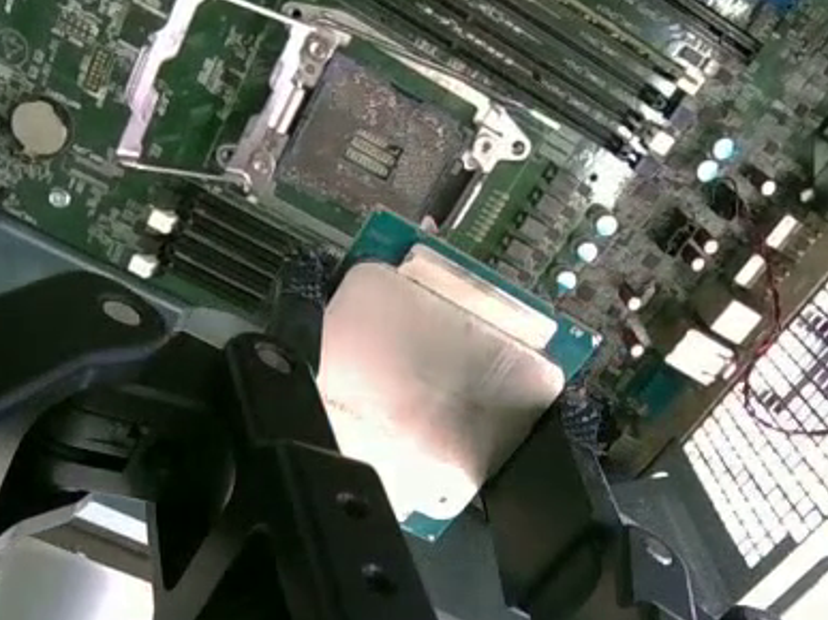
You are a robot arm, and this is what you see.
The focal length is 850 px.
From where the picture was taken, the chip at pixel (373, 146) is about 31.8 cm away.
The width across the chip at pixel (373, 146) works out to 5.6 cm.
